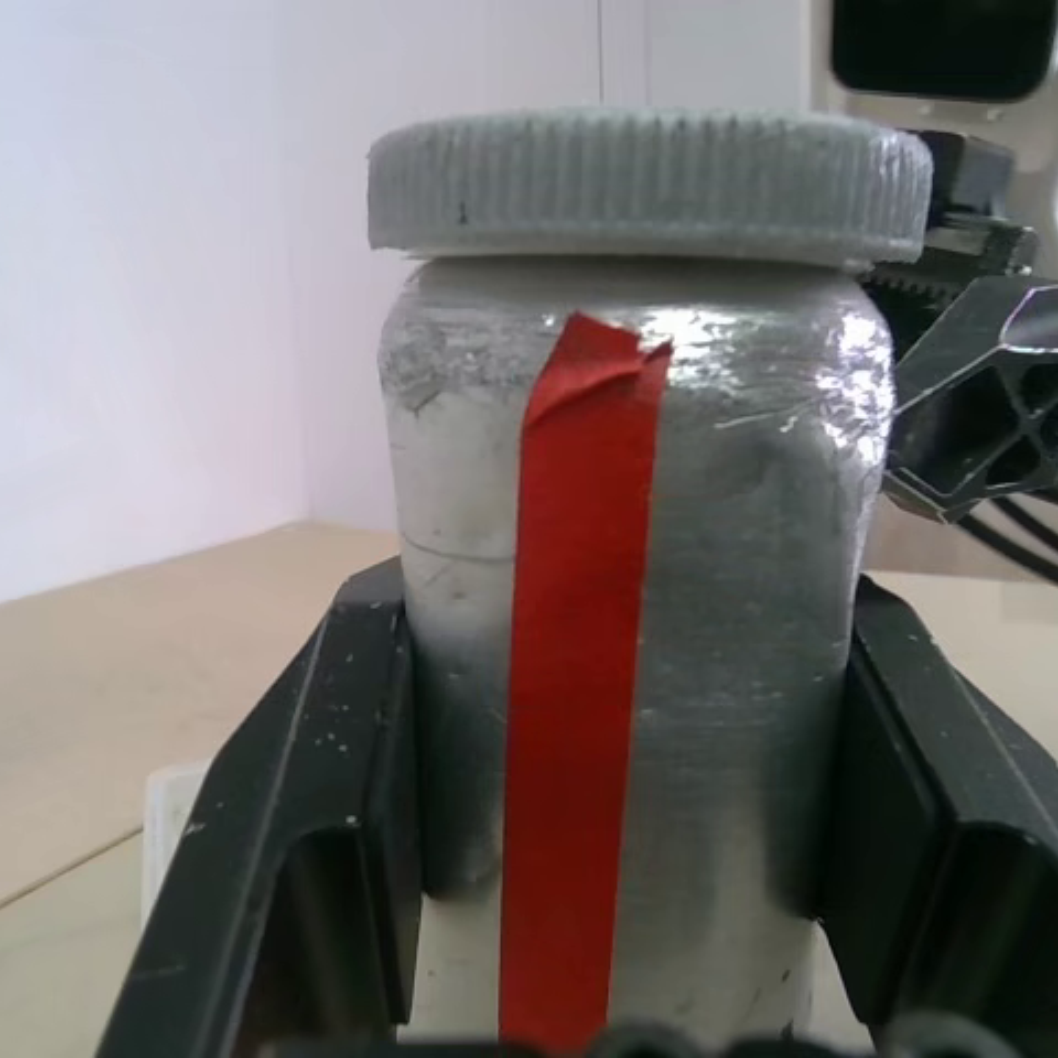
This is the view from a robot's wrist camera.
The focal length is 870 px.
How long is the ribbed grey lid @ (644,186) please? [centimetres] A rough figure will do. 4 cm.
what is distance of the jar @ (627,640) to the camera
[centimetres] A rough figure will do. 6 cm.
